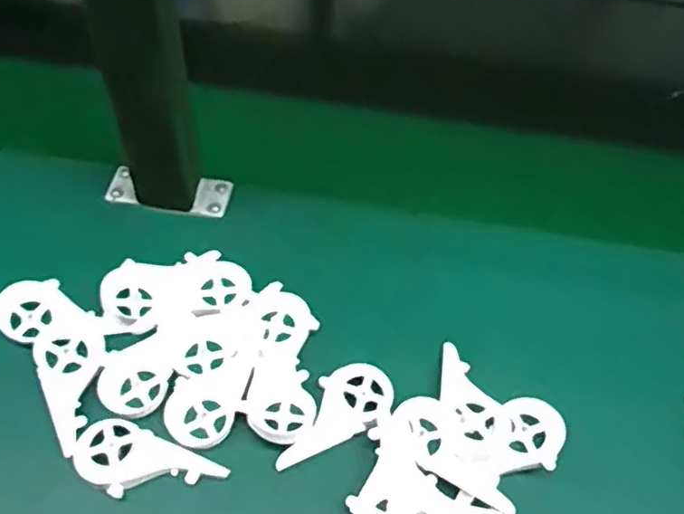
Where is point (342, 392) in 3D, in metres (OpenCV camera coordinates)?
(0.000, 0.092, 0.419)

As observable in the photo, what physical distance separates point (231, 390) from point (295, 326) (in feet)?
0.23

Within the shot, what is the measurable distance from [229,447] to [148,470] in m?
0.05

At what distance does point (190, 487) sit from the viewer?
383mm

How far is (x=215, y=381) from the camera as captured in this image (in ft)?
1.40

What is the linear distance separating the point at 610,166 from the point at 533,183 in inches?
2.71

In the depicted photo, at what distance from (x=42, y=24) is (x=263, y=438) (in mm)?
1524

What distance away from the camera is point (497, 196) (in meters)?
0.63

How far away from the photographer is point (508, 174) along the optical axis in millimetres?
624

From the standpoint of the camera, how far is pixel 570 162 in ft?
2.02

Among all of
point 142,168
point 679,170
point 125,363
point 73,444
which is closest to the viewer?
point 73,444

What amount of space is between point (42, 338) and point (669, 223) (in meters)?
0.53

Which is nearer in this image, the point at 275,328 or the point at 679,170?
the point at 275,328

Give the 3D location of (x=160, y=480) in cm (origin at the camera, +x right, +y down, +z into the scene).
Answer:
(-11.5, 14.1, 38.1)

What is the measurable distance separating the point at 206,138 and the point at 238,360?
0.822ft

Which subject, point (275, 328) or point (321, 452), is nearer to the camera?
point (321, 452)

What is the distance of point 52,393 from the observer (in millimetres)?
408

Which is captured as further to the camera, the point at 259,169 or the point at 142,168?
the point at 259,169

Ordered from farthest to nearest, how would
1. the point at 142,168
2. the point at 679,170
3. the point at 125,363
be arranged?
the point at 679,170 > the point at 142,168 > the point at 125,363

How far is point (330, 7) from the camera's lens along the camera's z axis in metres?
1.39

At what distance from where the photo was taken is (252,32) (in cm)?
142.7

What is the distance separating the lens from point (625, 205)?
60.7 centimetres

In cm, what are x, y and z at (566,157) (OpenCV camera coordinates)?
(21.0, -9.0, 61.7)
